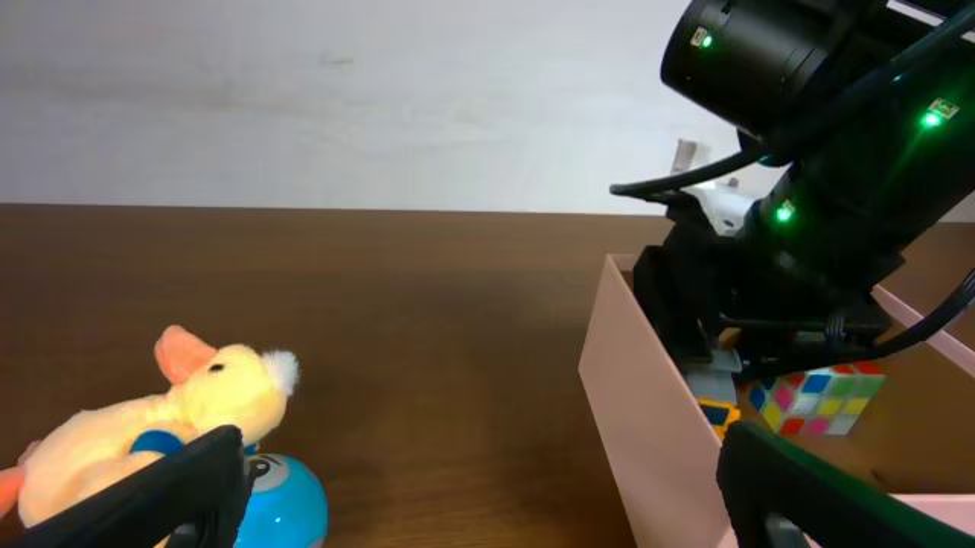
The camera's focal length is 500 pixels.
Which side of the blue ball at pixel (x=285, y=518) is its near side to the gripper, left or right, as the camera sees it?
Right
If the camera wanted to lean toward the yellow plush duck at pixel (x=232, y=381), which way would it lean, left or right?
Left
